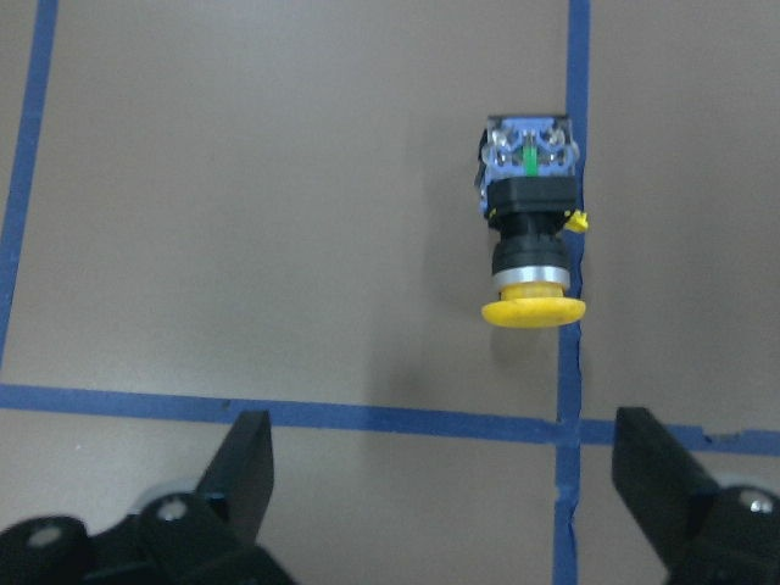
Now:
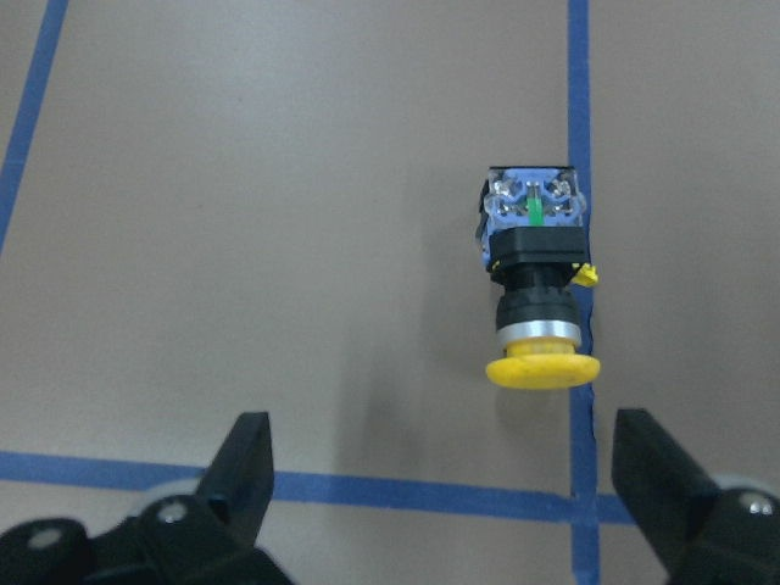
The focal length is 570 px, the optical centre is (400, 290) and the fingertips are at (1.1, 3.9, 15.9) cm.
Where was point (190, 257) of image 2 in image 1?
[205, 207]
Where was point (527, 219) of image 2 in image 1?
[522, 169]
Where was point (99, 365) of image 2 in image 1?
[128, 309]
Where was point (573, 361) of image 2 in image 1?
[561, 303]
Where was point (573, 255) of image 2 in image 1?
[565, 203]
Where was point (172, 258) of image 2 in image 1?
[188, 208]
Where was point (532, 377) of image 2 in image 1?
[524, 317]
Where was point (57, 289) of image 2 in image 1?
[84, 239]
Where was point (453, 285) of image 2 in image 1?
[454, 229]
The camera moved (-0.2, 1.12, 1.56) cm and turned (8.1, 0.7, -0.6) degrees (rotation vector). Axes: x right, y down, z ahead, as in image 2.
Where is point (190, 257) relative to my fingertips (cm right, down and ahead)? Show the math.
Same point in image 1: (205, 207)
Lens distortion: small
With the camera's turn undone = (205, 207) rotated by (-8.1, -0.7, 0.6) degrees = (200, 286)
Disparity in y = 286 - 257 = 29 px
Pixels from centre = 286 - 290 = -4 px
Depth = (focal length * move down - pixels from centre * move ahead) / disparity = (570 * 1.12 - (-4) * 1.56) / 29 = (638.4 - (-6.24)) / 29 = 644.64 / 29 = 22.2 cm
Right of the camera = (x - centre x) * depth / focal length = (190 - 400) * 22.2 / 570 = -8.2 cm
Down from the camera = (y - centre y) * depth / focal length = (257 - 290) * 22.2 / 570 = -1.3 cm
From the fingertips = (right, down, depth) - fingertips = (-8.2, -1.3, 22.2) - (1.1, 3.9, 15.9) = (-9.3, -5.2, 6.3) cm
If I closed now, would that point be between the fingertips? no
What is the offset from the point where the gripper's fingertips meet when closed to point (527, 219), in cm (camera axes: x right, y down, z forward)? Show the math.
Same point in image 1: (522, 169)
Lens distortion: small
With the camera's turn undone = (522, 169) rotated by (-8.1, -0.7, 0.6) degrees = (513, 253)
Disparity in y = 253 - 219 = 34 px
Pixels from centre = 253 - 290 = -37 px
Depth = (focal length * move down - pixels from centre * move ahead) / disparity = (570 * 1.12 - (-37) * 1.56) / 34 = (638.4 - (-57.72)) / 34 = 696.12 / 34 = 20.5 cm
Right of the camera = (x - centre x) * depth / focal length = (527 - 400) * 20.5 / 570 = 4.6 cm
Down from the camera = (y - centre y) * depth / focal length = (219 - 290) * 20.5 / 570 = -2.6 cm
From the fingertips = (right, down, depth) - fingertips = (4.6, -2.6, 20.5) - (1.1, 3.9, 15.9) = (3.5, -6.5, 4.6) cm
If I closed now, would that point be between the fingertips? no
